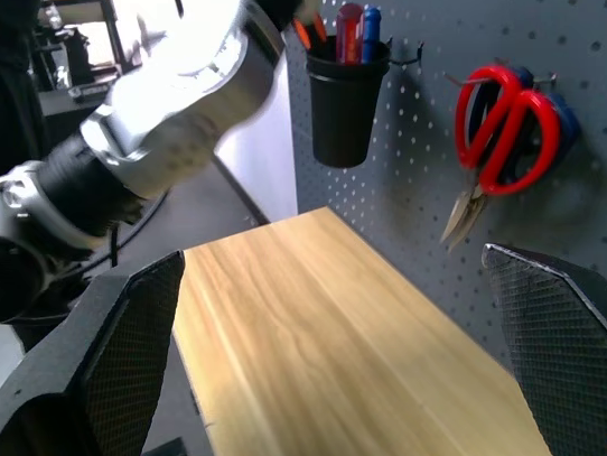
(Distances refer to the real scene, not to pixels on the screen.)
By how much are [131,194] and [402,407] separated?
32.0cm

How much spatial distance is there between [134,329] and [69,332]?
0.034ft

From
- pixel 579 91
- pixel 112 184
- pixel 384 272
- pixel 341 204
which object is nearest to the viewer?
pixel 112 184

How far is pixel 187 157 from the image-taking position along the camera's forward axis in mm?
256

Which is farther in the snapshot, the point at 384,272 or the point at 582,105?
the point at 384,272

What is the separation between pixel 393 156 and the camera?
533 mm

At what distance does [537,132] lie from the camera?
324mm

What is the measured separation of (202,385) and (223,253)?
234 millimetres

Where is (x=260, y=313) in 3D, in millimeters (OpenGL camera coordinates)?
(-54, -107, -546)

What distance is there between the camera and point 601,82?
292 millimetres

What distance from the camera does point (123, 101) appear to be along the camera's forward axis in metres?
0.248

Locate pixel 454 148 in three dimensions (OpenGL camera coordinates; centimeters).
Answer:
(14.6, 7.7, -43.3)

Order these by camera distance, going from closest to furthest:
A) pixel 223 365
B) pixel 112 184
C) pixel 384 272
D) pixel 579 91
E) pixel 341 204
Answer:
pixel 112 184 < pixel 579 91 < pixel 223 365 < pixel 384 272 < pixel 341 204

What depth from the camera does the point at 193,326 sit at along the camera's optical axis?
0.534 m

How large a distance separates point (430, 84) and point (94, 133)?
1.043 feet

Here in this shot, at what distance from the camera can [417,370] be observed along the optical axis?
457mm

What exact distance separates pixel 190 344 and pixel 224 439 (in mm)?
131

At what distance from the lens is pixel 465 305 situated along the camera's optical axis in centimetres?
51.0

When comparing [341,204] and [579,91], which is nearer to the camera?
[579,91]

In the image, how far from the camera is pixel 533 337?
0.084m

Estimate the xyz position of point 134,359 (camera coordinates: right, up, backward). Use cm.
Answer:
(-2.8, -2.2, -7.2)

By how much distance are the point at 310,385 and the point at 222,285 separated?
20.5cm

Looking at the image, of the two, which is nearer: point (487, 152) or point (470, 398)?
point (487, 152)
